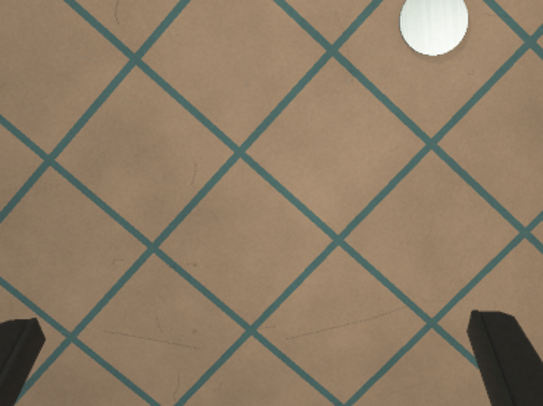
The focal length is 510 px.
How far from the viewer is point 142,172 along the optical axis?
194mm

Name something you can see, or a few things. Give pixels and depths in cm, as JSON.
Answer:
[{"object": "coin", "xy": [433, 19], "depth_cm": 17.2}]

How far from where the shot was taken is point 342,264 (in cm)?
19.8

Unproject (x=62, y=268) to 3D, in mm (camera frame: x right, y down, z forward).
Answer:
(-80, 24, 205)

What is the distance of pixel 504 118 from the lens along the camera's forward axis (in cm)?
18.1

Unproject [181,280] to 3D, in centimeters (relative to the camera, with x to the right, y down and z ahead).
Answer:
(-3.4, 2.9, 20.4)

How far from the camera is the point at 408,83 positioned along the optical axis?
7.07 inches

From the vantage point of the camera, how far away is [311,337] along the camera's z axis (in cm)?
20.7

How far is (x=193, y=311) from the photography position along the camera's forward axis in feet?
0.678

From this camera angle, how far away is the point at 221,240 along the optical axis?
199 mm

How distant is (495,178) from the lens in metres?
0.186
